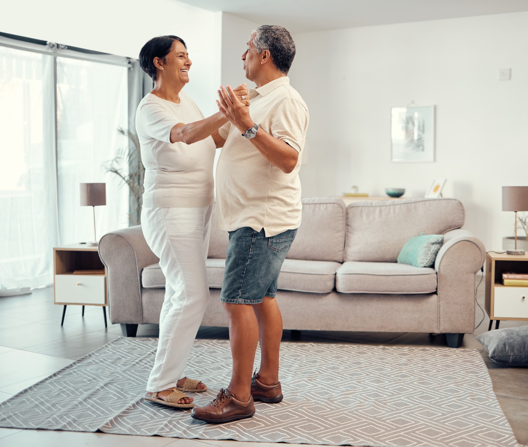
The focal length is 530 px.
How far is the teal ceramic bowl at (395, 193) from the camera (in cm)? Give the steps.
Edge pixels: (385, 191), (405, 191)
Physical size ≈ 22.4 cm
Apparent size = 405 - 385 = 20 px
Distance from the camera = focal length * physical size / apparent size = 530 * 22.4 / 20 = 593.6 cm
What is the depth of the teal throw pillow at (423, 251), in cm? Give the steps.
Edge pixels: (397, 262), (443, 235)
Physical size ≈ 32.0 cm
Apparent size = sqrt((443 - 397)^2 + (262 - 235)^2) = 53 px
Distance from the camera = focal length * physical size / apparent size = 530 * 32.0 / 53 = 320.0 cm
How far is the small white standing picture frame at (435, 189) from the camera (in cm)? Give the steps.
Edge pixels: (424, 196), (446, 179)
Physical size ≈ 31.0 cm
Apparent size = sqrt((446 - 424)^2 + (196 - 179)^2) = 28 px
Distance from the camera = focal length * physical size / apparent size = 530 * 31.0 / 28 = 586.8 cm
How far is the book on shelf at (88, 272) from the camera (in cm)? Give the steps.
Edge pixels: (73, 271), (104, 271)
Physical size ≈ 21.5 cm
Apparent size = 104 - 73 = 31 px
Distance from the camera = focal length * physical size / apparent size = 530 * 21.5 / 31 = 367.6 cm
